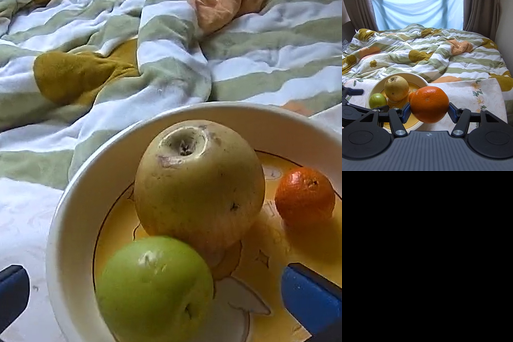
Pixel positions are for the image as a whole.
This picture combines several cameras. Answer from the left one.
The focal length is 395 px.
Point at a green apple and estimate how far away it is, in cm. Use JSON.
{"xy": [155, 293], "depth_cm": 15.4}
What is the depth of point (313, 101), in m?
0.482
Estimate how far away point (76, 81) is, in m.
0.561
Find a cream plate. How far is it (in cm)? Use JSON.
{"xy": [260, 117], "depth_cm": 24.0}
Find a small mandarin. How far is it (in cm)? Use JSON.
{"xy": [305, 198], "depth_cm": 19.9}
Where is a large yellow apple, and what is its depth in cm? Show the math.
Pixel: (200, 185)
Endpoints: (140, 159), (259, 212)
Size in pixels = sqrt((259 - 140)**2 + (212 - 159)**2) = 130 px
Actual size ~ 6.3 cm
Distance from the camera = focal length * actual size / size in pixels = 395 * 6.3 / 130 = 19.1 cm
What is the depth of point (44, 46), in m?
0.693
